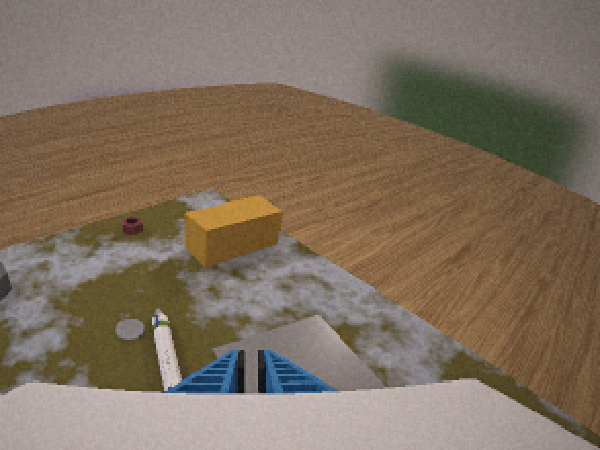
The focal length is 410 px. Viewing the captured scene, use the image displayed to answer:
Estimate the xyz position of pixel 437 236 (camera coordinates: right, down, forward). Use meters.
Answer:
(0.763, 0.057, 2.174)

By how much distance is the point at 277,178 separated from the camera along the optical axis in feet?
8.38

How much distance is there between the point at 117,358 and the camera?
22.7 cm

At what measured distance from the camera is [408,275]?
5.853 feet

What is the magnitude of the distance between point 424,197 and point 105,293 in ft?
8.50

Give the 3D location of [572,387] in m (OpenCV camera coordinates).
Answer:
(1.075, 0.601, 1.246)

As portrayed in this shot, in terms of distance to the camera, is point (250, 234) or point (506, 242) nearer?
point (250, 234)

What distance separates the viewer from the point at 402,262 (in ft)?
6.13

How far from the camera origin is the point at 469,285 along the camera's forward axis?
70.13 inches

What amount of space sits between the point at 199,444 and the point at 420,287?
177.4cm

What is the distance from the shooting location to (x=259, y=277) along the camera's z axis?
32.8 cm

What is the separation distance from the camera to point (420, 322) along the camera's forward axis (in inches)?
12.04

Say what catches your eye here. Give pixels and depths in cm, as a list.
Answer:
- block (232, 230): 33.1 cm
- marker (164, 350): 22.7 cm
- coin (130, 330): 24.8 cm

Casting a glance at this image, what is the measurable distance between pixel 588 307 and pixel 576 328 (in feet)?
0.91

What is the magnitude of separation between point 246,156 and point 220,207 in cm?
257.4

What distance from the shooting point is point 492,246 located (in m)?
2.18
